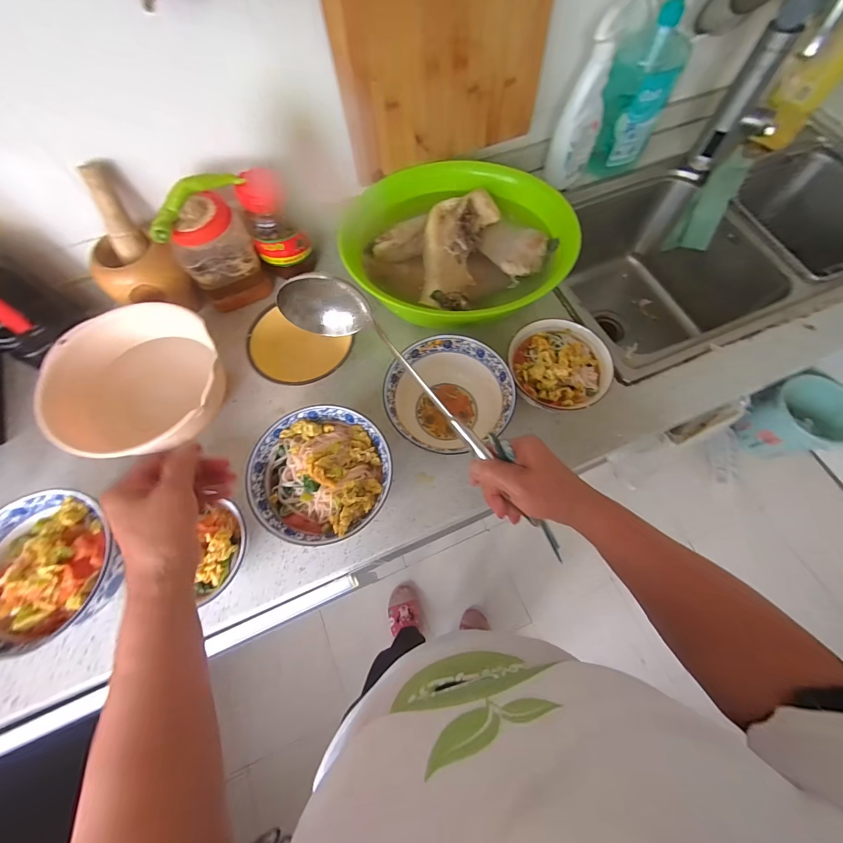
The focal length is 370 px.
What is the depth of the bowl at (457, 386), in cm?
53.3
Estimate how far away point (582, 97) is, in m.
0.603
